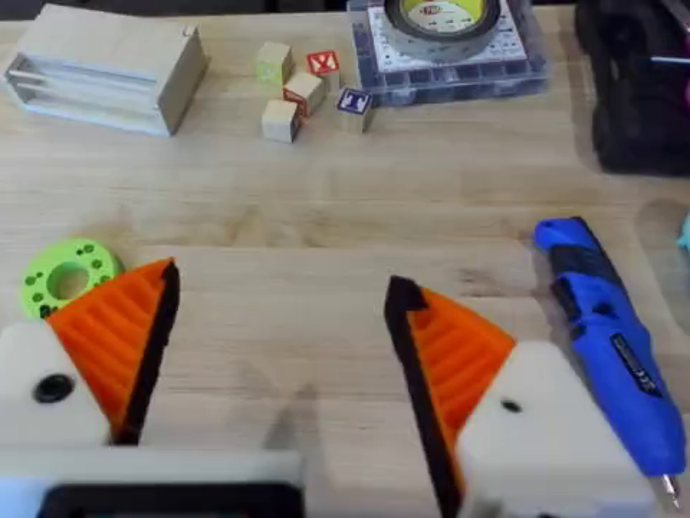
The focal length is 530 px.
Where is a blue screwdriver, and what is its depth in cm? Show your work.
Position in the image: (607, 338)
Edges: (553, 219), (673, 476)
Apparent span = √((673 - 553)² + (476 - 219)²) = 284 px
Real span ≈ 20.1 cm
Distance = focal length · real span / apparent span = 530 · 20.1 / 284 = 37.5 cm
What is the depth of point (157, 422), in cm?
42.6
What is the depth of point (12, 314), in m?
0.48
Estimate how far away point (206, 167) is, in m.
0.54
